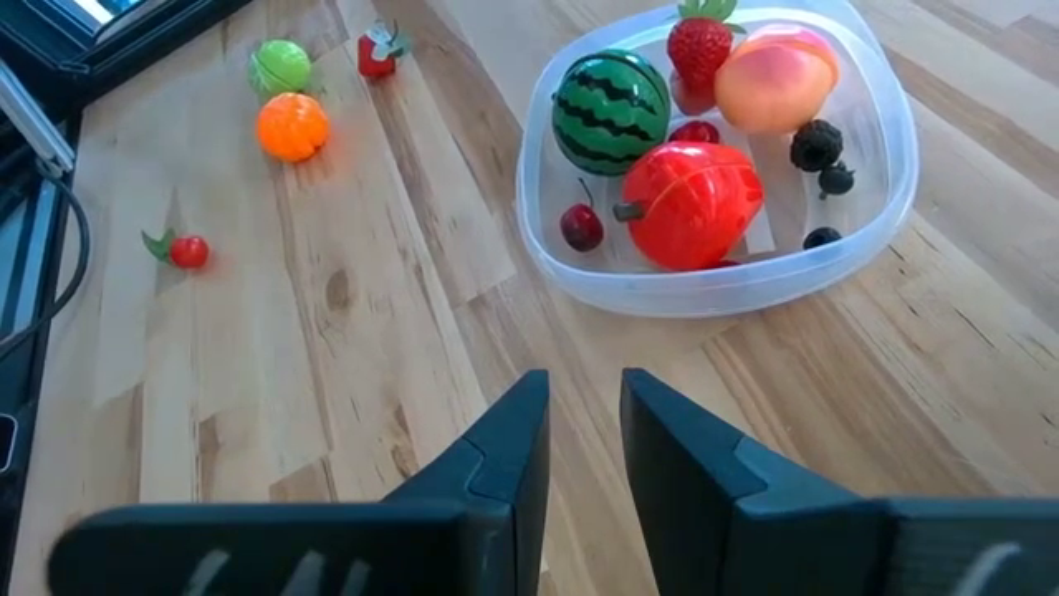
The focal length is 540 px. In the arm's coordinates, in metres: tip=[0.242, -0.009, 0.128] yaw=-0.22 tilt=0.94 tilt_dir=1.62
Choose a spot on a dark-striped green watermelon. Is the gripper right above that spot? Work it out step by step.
Dark-striped green watermelon: at (611, 110)
Going straight down, the gripper lands at: (679, 507)
Offset right in the picture ≈ -0.004 m
Offset up in the picture ≈ 0.183 m
Picture right, in the arm's axes = (cos(yaw), sin(yaw)) = (cos(-0.22), sin(-0.22)) = (0.976, -0.218)
Picture up, in the arm's axes = (-sin(yaw), cos(yaw)) = (0.218, 0.976)
Move = offset right × picture right + offset up × picture up = -0.004 × (0.976, -0.218) + 0.183 × (0.218, 0.976) = (0.036, 0.179) m
Target = tip + move = (0.242, -0.009) + (0.036, 0.179) = (0.278, 0.170) m
Length of the move = √(0.036² + 0.179²) = 0.183 m
Lined up (within 0.02 m)? 0.183 ≥ 0.02, so no
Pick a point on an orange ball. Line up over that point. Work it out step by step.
Orange ball: at (293, 126)
Going straight down, the gripper lands at: (679, 507)
Offset right in the picture ≈ -0.252 m
Offset up in the picture ≈ 0.286 m
Picture right, in the arm's axes = (cos(yaw), sin(yaw)) = (cos(-0.22), sin(-0.22)) = (0.976, -0.218)
Picture up, in the arm's axes = (-sin(yaw), cos(yaw)) = (0.218, 0.976)
Move = offset right × picture right + offset up × picture up = -0.252 × (0.976, -0.218) + 0.286 × (0.218, 0.976) = (-0.184, 0.334) m
Target = tip + move = (0.242, -0.009) + (-0.184, 0.334) = (0.058, 0.325) m
Length of the move = √((-0.184)² + 0.334²) = 0.381 m
Lined up before the move (within 0.02 m)? 0.381 ≥ 0.02, so no
